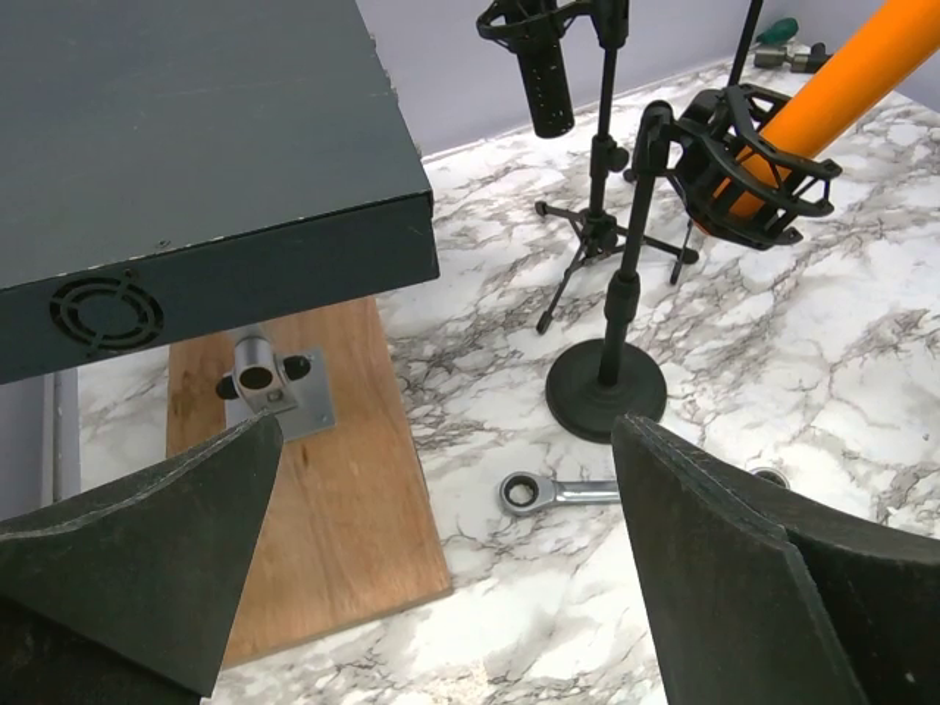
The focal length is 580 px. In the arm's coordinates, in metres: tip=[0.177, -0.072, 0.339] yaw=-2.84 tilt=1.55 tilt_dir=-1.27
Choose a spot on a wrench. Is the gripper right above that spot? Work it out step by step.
Wrench: at (547, 492)
Going straight down, the gripper lands at: (503, 676)
Offset right in the image ≈ 0.040 m
Offset up in the image ≈ 0.133 m
Image right, in the arm's axes = (cos(yaw), sin(yaw)) = (cos(-2.84), sin(-2.84)) = (-0.955, -0.297)
Image up, in the arm's axes = (-sin(yaw), cos(yaw)) = (0.297, -0.955)
Move = offset right × image right + offset up × image up = 0.040 × (-0.955, -0.297) + 0.133 × (0.297, -0.955) = (0.001, -0.139) m
Goal = tip + move = (0.177, -0.072) + (0.001, -0.139) = (0.178, -0.211) m
Length of the move = √(0.001² + (-0.139)²) = 0.139 m
Lined up (within 0.02 m)? 0.139 ≥ 0.02, so no
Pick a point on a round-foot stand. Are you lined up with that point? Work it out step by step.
Round-foot stand: at (585, 404)
Going straight down, the gripper lands at: (503, 676)
Offset right in the image ≈ 0.081 m
Offset up in the image ≈ 0.213 m
Image right, in the arm's axes = (cos(yaw), sin(yaw)) = (cos(-2.84), sin(-2.84)) = (-0.955, -0.297)
Image up, in the arm's axes = (-sin(yaw), cos(yaw)) = (0.297, -0.955)
Move = offset right × image right + offset up × image up = 0.081 × (-0.955, -0.297) + 0.213 × (0.297, -0.955) = (-0.014, -0.227) m
Goal = tip + move = (0.177, -0.072) + (-0.014, -0.227) = (0.163, -0.299) m
Length of the move = √((-0.014)² + (-0.227)²) = 0.227 m
Lined up (within 0.02 m)? 0.227 ≥ 0.02, so no
